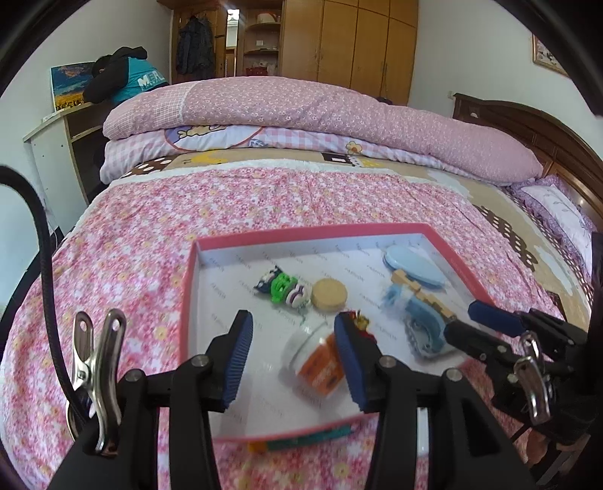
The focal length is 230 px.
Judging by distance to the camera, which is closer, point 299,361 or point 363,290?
point 299,361

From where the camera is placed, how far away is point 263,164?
0.402m

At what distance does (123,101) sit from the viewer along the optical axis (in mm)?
758

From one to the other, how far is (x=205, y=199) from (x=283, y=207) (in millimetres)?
116

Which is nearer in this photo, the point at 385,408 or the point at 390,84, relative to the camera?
the point at 385,408

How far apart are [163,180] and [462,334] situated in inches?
18.00

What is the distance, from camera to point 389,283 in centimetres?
22.4

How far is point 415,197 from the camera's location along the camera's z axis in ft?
1.353

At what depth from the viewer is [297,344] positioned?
5.36 inches

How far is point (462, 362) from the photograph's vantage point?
0.155 metres

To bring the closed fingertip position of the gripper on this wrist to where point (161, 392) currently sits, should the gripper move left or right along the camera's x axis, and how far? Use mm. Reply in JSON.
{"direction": "left", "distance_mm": 45}

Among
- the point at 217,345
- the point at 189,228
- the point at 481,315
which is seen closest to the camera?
the point at 217,345

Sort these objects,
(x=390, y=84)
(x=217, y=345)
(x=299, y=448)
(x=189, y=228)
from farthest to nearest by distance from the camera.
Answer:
(x=390, y=84) > (x=189, y=228) > (x=299, y=448) > (x=217, y=345)

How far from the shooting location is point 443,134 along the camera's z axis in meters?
0.601

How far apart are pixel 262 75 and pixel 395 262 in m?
2.960

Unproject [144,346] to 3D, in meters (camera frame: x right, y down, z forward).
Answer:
(-0.120, 0.072, 0.150)

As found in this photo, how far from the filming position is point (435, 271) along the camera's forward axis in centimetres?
22.3

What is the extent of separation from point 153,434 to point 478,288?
0.937 ft

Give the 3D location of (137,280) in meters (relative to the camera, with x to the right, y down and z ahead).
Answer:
(-0.152, 0.022, 0.190)

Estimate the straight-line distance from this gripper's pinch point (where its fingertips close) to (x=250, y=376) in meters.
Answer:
0.059

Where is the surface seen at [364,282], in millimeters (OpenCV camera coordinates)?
(72, 25, 223)

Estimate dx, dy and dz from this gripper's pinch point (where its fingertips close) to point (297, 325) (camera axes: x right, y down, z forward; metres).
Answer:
(0.004, 0.020, 0.051)

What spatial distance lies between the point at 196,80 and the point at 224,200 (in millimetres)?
2858

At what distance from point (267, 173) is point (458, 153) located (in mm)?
719

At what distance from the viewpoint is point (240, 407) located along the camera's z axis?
0.129m

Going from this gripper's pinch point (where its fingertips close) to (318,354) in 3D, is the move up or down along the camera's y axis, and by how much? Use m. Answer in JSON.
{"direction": "down", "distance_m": 0.021}

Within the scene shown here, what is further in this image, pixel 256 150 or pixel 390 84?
pixel 390 84
